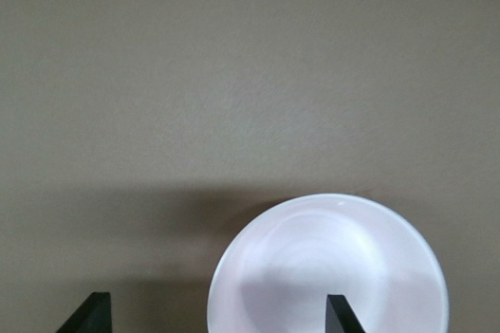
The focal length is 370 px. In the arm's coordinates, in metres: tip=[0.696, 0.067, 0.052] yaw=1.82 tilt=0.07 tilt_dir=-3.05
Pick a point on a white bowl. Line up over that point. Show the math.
White bowl: pixel (317, 246)
Spot straight below the gripper: (225, 261)
Offset right in the picture ≈ 0.058 m
Offset up in the picture ≈ 0.007 m
Picture right, in the arm's axes = (cos(yaw), sin(yaw)) = (cos(1.82), sin(1.82)) = (-0.247, 0.969)
Picture up, in the arm's axes = (-sin(yaw), cos(yaw)) = (-0.969, -0.247)
Move = offset right × picture right + offset up × picture up = 0.058 × (-0.247, 0.969) + 0.007 × (-0.969, -0.247) = (-0.021, 0.054) m
Goal = tip + move = (0.696, 0.067) + (-0.021, 0.054) = (0.675, 0.121) m
Distance to move = √((-0.021)² + 0.054²) = 0.058 m
Lined up already (within 0.02 m)? 0.058 ≥ 0.02, so no
